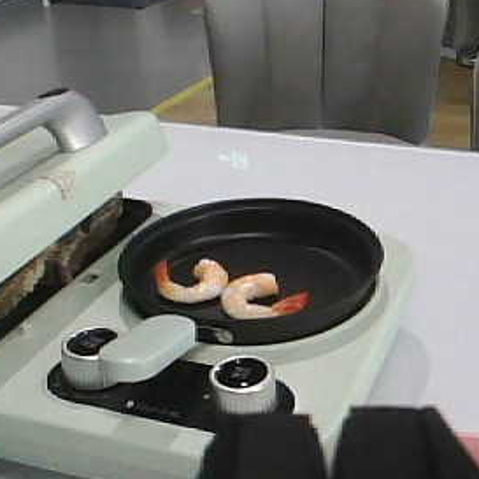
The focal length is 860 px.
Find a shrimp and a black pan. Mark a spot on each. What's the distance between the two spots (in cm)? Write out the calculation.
Shrimp: at (211, 276), depth ≈ 54.0 cm
Black pan: at (323, 251), depth ≈ 58.8 cm
Difference in the image plane ≈ 7.3 cm
Depth difference = 58.8 − 54.0 = 4.8 cm
Distance = √(difference in the image plane² + depth difference²) = √(7.3² + 4.8²) = 8.7 cm
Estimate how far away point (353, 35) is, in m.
1.794
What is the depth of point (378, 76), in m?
1.799
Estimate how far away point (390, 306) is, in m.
0.519
